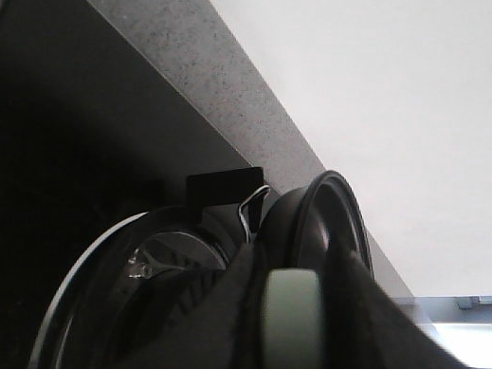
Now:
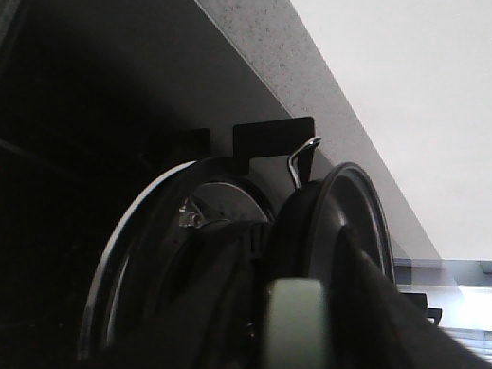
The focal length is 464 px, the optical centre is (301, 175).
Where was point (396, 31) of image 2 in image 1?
[348, 82]
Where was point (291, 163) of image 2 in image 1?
[241, 212]
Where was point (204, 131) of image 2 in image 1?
[158, 182]
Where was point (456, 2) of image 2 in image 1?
[400, 55]
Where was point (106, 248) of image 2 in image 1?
[52, 301]
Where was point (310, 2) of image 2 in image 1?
[266, 56]
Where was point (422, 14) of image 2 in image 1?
[370, 66]
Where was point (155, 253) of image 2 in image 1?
[103, 305]
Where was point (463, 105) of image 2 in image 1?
[417, 148]
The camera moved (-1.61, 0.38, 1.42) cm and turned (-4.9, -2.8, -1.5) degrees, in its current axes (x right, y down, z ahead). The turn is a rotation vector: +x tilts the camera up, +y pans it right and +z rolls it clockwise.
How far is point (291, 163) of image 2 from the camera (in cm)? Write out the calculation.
Same point in image 1: (241, 212)
Lens distortion: small
Without the rotation = (241, 212) rotated by (4.9, 2.8, 1.5) degrees = (264, 171)
Parallax in x = 264 - 291 = -27 px
Pixels from centre = 264 - 301 = -37 px
Depth = (focal length * move right - pixels from centre * move ahead) / parallax = (464 * (-1.61) - (-37) * 1.42) / (-27) = (-747.04 - (-52.54)) / (-27) = -694.5 / (-27) = 25.7 cm
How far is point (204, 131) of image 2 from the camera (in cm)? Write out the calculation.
Same point in image 1: (158, 182)
Lens distortion: small
Without the rotation = (158, 182) rotated by (4.9, 2.8, 1.5) degrees = (183, 139)
Parallax in x = 183 - 204 = -21 px
Pixels from centre = 183 - 301 = -118 px
Depth = (focal length * move right - pixels from centre * move ahead) / parallax = (464 * (-1.61) - (-118) * 1.42) / (-21) = (-747.04 - (-167.56)) / (-21) = -579.48 / (-21) = 27.6 cm
